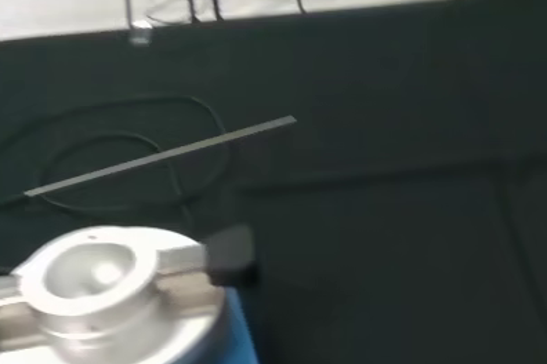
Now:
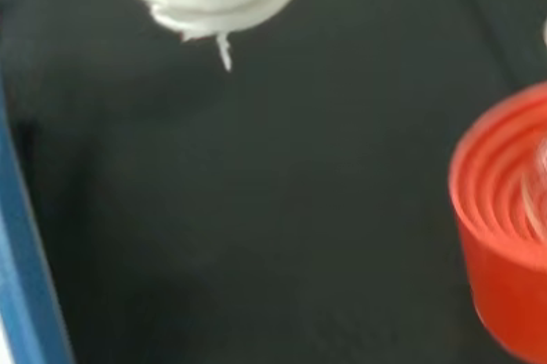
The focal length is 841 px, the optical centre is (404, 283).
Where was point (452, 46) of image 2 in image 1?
[515, 306]
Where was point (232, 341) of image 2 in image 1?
out of view
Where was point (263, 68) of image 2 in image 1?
[389, 296]
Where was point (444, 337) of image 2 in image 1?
out of view
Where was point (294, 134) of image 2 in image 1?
[412, 353]
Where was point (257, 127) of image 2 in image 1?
[387, 342]
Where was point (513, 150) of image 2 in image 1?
out of view
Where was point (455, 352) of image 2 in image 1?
out of view
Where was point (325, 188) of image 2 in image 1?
out of view
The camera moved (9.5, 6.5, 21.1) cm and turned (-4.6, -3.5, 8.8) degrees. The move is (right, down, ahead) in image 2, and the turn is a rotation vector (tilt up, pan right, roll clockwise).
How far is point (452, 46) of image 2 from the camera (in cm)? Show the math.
In image 1: (515, 306)
Lens distortion: small
With the camera's turn undone = (515, 306) rotated by (4.6, 3.5, -8.8) degrees = (565, 217)
Parallax in y = 217 - 46 = 171 px
Pixels from centre = 217 - 283 = -66 px
Depth = (focal length * move down - pixels from centre * move ahead) / parallax = (841 * 6.5 - (-66) * 21.1) / 171 = (5466.5 - (-1392.6)) / 171 = 6859.1 / 171 = 40.1 cm
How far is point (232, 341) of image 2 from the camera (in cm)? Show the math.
In image 1: out of view, so can't triangulate
Depth by eye ≈ 30.5 cm
